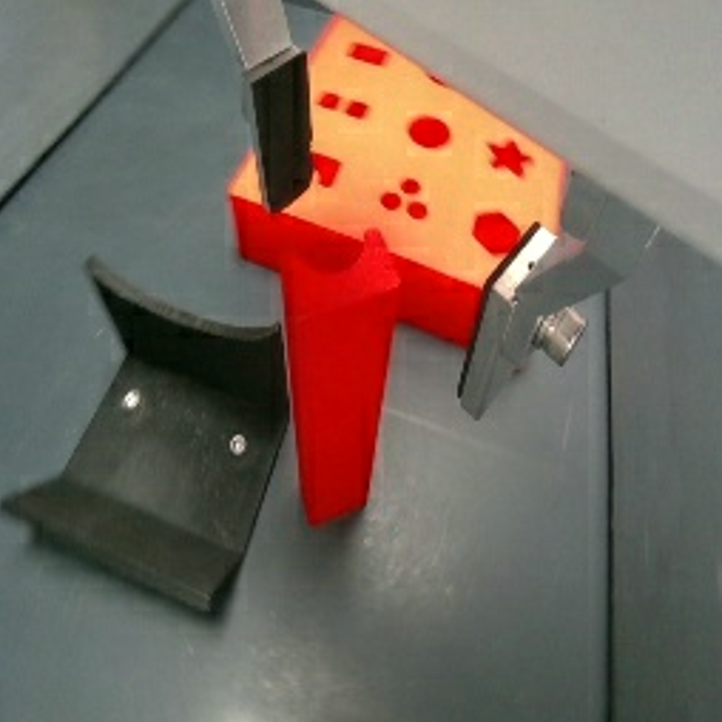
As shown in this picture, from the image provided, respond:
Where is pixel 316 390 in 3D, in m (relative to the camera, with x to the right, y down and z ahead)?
(-0.017, 0.009, 0.173)

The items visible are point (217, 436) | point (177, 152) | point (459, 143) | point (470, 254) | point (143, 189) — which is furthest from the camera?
point (177, 152)

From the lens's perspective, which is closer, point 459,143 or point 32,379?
point 32,379

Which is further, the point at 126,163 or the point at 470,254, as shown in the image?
the point at 126,163

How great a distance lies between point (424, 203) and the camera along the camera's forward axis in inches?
12.69

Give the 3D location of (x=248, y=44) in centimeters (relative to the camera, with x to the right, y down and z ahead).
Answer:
(-3.6, -7.5, 13.9)

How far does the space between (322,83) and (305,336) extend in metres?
0.292

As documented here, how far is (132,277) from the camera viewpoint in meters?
0.341

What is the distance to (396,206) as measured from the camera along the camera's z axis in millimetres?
320

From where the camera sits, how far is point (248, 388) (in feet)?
0.913

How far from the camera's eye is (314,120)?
1.177 feet

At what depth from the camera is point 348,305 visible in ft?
0.484

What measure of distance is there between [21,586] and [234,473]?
0.401 feet

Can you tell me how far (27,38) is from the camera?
39.6cm

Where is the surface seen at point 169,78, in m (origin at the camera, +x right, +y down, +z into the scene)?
(-0.204, -0.226, 0.463)

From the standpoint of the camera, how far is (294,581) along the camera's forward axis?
25.1 centimetres

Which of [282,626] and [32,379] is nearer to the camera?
[282,626]

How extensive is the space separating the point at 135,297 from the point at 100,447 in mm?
76

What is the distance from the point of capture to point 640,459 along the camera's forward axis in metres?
0.276

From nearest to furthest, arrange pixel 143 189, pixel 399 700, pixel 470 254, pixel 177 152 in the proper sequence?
pixel 399 700, pixel 470 254, pixel 143 189, pixel 177 152

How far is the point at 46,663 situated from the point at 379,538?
18.3 centimetres

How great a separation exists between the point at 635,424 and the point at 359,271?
9.07 inches

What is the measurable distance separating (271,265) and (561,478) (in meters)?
0.239
